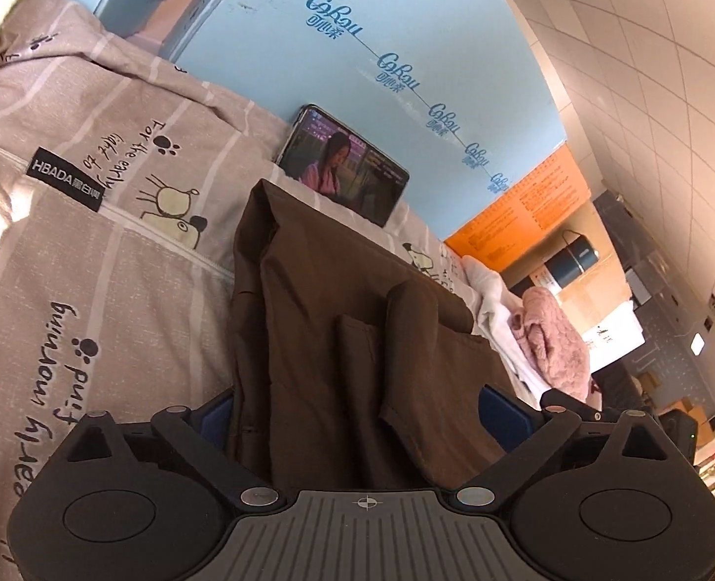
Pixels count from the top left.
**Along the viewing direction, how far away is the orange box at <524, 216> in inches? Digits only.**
24.5

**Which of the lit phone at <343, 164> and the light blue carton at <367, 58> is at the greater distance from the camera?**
lit phone

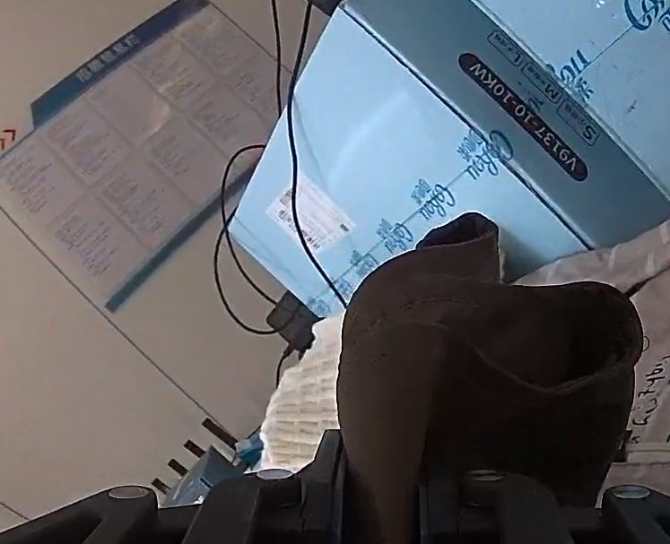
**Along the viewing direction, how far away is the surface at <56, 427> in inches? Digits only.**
75.6

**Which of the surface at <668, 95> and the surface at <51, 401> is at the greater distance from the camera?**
surface at <51, 401>

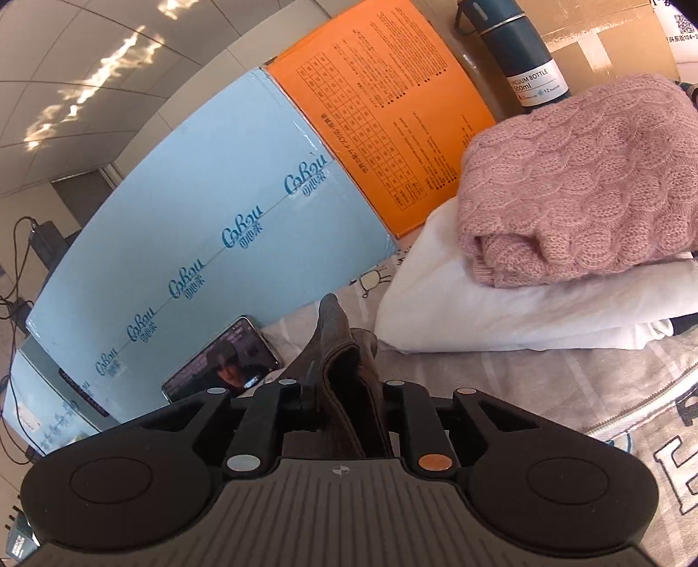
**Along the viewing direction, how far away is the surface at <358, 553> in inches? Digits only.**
1.4

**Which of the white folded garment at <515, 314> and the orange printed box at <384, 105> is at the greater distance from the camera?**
orange printed box

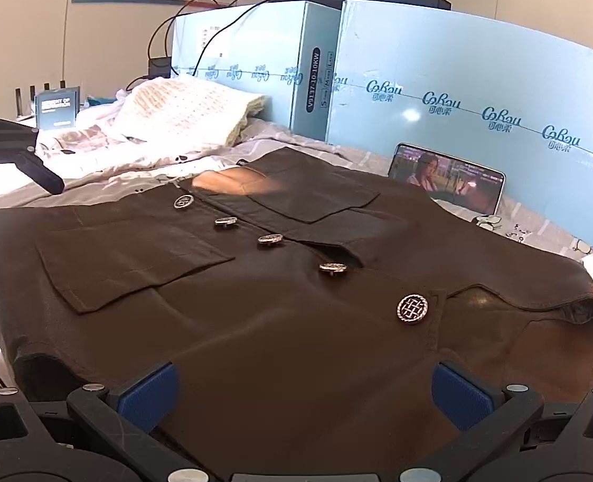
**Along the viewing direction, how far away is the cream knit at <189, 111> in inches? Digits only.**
26.3

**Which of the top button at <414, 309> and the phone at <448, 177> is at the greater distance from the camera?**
phone

